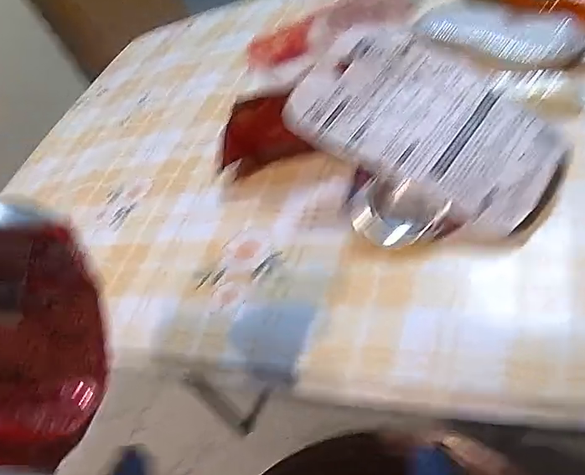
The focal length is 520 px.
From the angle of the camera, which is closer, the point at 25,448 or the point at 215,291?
the point at 25,448

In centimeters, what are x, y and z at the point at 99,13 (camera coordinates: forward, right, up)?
(107.6, -44.1, 54.2)

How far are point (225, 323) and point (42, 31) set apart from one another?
102.2 cm

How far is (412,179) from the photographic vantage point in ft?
0.967

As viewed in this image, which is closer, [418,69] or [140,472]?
[140,472]

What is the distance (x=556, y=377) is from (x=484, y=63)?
11.33 inches

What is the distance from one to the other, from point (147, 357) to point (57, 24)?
1030 mm

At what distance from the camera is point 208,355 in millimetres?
302

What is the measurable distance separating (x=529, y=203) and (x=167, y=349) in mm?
237

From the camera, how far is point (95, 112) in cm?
67.2

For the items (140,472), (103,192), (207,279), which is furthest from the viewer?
(103,192)

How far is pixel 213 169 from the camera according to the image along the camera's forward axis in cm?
43.5

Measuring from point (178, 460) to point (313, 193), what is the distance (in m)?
0.655

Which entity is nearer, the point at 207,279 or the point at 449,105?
the point at 449,105

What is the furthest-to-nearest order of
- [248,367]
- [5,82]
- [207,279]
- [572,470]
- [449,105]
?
1. [5,82]
2. [572,470]
3. [207,279]
4. [449,105]
5. [248,367]

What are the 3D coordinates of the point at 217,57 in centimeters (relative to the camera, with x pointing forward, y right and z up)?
(61.8, -9.2, 22.9)

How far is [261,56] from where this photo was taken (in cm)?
40.8

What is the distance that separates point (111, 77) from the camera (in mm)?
755

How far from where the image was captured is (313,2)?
510 millimetres

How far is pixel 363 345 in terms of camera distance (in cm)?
26.6

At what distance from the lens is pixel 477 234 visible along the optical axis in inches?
11.26

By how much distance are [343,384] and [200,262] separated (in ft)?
0.487

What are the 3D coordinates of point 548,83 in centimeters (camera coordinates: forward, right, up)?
(35.4, 19.6, 12.7)
